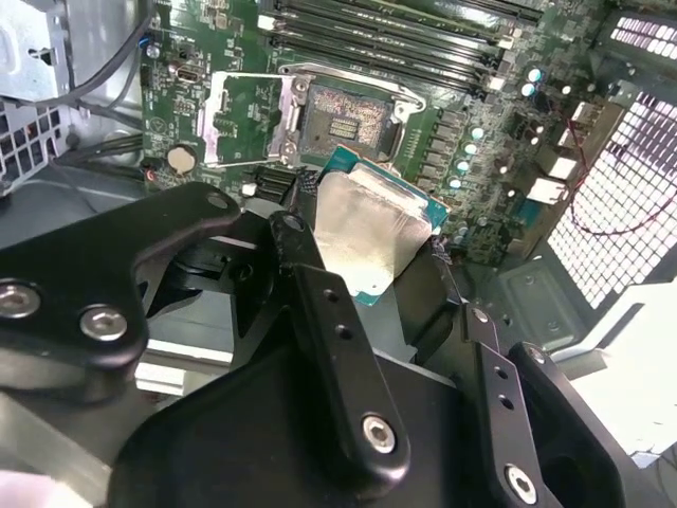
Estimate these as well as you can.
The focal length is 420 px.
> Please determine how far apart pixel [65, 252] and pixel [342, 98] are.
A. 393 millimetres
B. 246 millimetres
B
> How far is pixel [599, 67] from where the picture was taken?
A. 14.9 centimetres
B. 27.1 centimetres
B
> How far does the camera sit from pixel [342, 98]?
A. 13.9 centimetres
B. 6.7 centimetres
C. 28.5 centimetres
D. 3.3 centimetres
C
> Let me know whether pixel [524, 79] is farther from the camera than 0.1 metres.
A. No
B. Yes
B
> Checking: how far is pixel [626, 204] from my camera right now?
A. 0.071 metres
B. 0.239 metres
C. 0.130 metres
B
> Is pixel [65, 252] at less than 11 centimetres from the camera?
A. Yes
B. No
A
